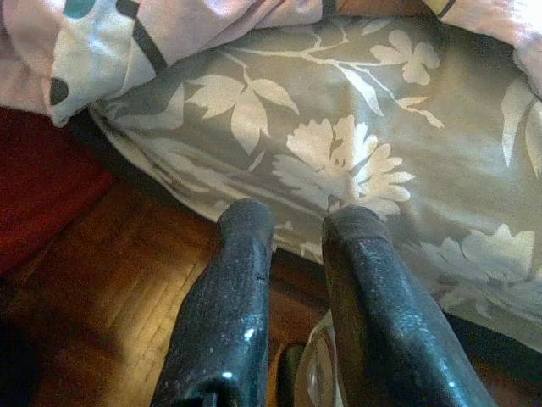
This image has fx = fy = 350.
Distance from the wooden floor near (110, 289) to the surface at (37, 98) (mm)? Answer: 393
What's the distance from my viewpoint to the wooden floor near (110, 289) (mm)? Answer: 592
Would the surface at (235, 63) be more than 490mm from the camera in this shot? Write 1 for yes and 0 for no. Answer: 0
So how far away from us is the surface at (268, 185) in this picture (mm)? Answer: 308
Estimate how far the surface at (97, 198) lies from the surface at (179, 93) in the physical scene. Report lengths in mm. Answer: 460
